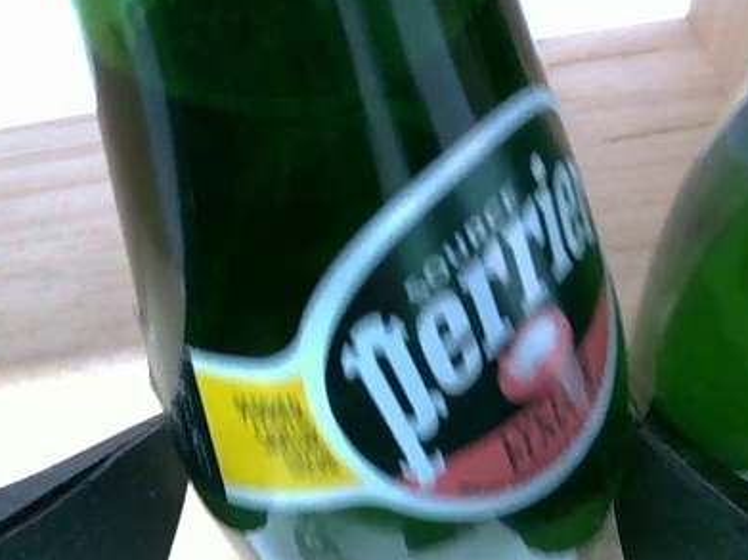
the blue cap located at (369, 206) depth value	No blue cap in this image.
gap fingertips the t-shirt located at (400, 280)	Not in view.
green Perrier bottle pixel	(370, 174)
